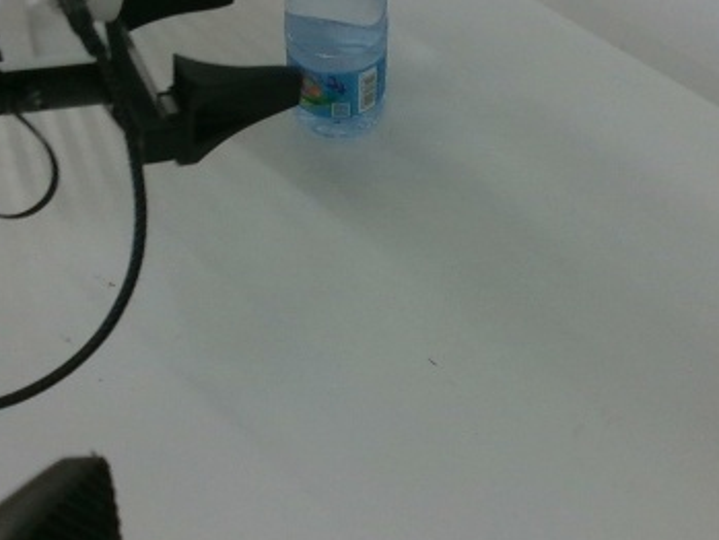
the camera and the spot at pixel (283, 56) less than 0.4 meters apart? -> no
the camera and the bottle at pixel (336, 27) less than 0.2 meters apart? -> no
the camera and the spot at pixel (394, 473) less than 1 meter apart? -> yes
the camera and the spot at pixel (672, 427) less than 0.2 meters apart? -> no
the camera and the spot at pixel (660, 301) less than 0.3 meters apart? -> no
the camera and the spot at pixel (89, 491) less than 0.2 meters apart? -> yes
